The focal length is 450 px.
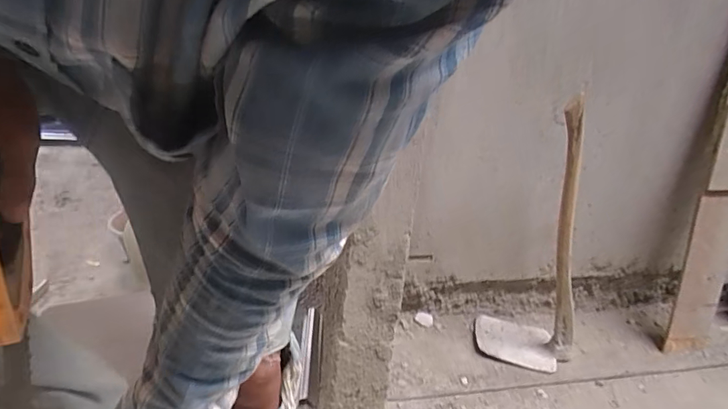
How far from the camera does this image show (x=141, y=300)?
1.468 meters

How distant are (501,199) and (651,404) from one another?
0.645 meters

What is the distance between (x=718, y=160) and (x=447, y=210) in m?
0.719

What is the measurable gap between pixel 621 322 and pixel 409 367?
75.7cm

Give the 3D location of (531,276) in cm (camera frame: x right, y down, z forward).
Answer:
(50.4, 21.7, 134.9)

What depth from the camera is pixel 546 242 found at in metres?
1.245

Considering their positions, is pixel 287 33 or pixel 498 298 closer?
pixel 287 33

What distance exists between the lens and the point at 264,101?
0.206m

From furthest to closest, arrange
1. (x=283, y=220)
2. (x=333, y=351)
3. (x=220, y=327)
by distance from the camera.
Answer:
(x=333, y=351) > (x=220, y=327) > (x=283, y=220)

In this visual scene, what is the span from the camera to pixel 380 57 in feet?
0.580

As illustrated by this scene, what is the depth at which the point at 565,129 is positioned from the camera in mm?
1038

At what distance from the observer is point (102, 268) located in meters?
1.464

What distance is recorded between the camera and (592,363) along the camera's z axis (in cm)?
128.1

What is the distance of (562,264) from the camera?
45.18 inches

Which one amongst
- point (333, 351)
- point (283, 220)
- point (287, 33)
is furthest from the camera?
point (333, 351)

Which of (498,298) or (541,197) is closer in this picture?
(541,197)

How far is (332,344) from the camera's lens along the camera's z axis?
3.073 feet

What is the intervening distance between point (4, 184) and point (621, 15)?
132.0 cm

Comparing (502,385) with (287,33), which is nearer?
(287,33)

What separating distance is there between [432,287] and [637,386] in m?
0.590

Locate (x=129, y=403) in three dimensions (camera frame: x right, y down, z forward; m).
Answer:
(-0.200, 0.169, 0.380)

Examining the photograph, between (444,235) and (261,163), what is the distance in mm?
1028

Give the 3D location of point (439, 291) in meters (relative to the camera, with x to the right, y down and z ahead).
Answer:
(0.223, 0.256, 1.320)
